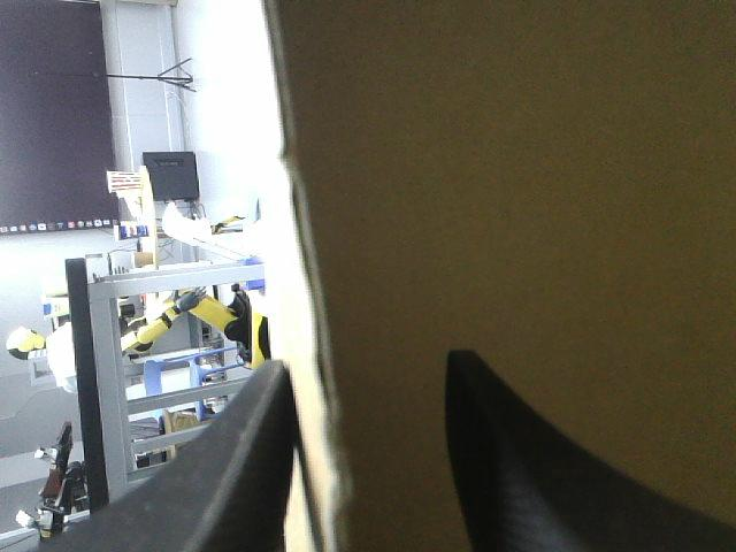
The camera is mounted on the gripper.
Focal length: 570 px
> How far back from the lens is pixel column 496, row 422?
~8.7cm
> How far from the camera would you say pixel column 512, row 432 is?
~8.4cm
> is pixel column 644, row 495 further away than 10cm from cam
no
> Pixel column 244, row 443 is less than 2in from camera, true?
no
